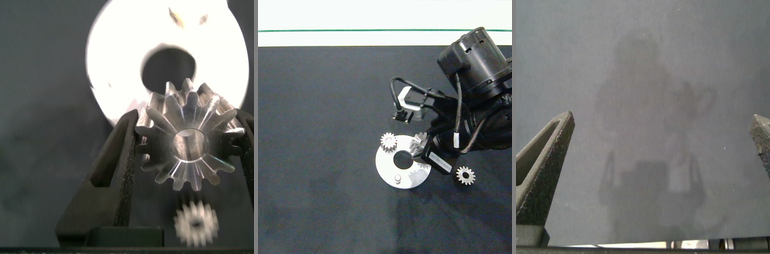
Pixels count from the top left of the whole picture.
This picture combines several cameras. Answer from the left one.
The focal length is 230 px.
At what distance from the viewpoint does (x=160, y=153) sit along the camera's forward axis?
104 mm

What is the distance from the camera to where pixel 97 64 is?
0.202 meters

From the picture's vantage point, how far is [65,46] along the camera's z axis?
21.0 cm

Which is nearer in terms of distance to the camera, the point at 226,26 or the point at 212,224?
the point at 226,26

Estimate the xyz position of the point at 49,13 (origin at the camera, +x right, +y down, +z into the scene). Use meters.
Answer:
(-0.064, -0.096, 0.206)

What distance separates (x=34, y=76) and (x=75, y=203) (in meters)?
0.176

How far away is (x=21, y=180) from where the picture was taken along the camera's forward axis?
0.822 feet

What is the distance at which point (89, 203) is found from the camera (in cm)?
7.3

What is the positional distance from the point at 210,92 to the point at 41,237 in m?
0.249

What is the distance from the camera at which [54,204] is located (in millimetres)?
253

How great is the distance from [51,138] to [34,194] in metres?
0.066

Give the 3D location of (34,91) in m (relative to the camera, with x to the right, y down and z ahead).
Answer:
(-0.083, -0.033, 0.225)

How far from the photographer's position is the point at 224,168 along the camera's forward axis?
0.101 metres

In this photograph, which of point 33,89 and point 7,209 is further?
point 7,209

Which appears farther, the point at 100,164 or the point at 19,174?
the point at 19,174

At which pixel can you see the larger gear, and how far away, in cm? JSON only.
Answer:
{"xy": [188, 145], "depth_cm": 10.1}

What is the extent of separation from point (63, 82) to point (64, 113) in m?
0.029

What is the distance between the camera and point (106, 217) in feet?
0.223
